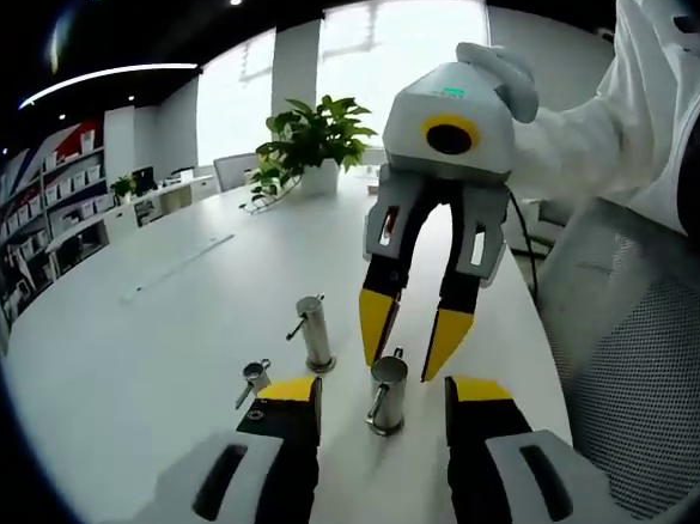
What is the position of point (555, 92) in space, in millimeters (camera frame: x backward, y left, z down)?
(-1325, -1813, -1604)

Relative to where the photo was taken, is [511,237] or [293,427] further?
[511,237]

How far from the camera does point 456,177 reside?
0.468ft

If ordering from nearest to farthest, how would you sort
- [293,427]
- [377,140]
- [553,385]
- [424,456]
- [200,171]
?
[293,427], [424,456], [553,385], [377,140], [200,171]

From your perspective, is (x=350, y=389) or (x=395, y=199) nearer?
(x=395, y=199)

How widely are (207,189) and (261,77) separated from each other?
159.8cm

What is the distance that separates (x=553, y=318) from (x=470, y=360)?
0.457 feet

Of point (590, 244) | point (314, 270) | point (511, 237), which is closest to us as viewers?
point (590, 244)

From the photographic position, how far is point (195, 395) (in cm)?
16.9

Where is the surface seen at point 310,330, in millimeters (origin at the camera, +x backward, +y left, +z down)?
(-183, 30, 51)

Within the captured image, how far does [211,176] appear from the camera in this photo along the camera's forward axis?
9.217 feet

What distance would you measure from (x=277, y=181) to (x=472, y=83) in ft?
2.588

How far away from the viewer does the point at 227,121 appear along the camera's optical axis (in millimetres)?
2912

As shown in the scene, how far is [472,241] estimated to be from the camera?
13.8cm

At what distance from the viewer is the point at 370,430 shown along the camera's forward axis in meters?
0.149

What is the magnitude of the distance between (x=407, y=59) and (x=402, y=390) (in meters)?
2.683

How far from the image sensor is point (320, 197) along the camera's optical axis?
0.832 m

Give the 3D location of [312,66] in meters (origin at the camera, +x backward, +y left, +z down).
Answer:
(-2.114, 0.469, -2.107)

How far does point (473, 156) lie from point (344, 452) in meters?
0.196

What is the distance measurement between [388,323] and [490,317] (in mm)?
168

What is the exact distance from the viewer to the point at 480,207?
0.138 metres

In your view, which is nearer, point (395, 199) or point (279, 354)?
point (395, 199)

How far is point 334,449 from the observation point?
0.445 ft
